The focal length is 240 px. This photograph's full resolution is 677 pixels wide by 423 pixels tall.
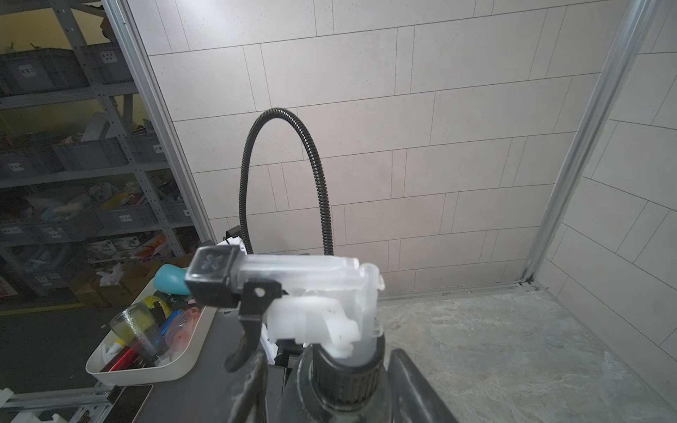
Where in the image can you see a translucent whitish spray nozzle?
(292, 290)

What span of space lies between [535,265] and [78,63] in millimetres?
2518

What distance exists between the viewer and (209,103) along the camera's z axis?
0.557 metres

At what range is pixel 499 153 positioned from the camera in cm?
62.5

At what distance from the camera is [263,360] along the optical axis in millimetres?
86

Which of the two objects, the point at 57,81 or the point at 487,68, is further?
the point at 57,81

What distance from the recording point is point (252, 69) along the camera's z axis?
528 millimetres

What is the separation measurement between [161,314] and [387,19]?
0.936m

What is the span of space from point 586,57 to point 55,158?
2760mm

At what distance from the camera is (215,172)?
2.083 ft

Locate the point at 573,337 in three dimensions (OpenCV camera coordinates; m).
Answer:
(0.633, 0.269, 0.607)

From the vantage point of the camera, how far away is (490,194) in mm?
680

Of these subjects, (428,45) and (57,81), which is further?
(57,81)

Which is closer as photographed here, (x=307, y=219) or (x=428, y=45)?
(x=428, y=45)

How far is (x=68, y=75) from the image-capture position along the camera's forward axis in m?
1.403

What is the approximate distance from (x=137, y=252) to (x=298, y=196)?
213.8cm

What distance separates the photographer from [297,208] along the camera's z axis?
691mm

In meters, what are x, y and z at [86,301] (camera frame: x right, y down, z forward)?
(-1.988, 0.583, 1.945)
